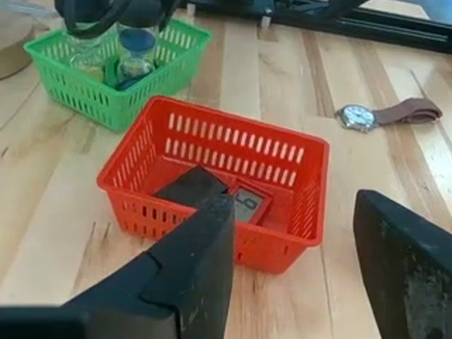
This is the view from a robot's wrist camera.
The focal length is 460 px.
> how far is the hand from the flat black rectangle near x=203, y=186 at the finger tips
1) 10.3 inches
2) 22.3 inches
1
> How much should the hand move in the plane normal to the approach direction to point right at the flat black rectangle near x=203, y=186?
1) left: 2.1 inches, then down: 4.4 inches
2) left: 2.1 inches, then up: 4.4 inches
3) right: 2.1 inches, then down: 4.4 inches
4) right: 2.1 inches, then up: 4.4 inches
1
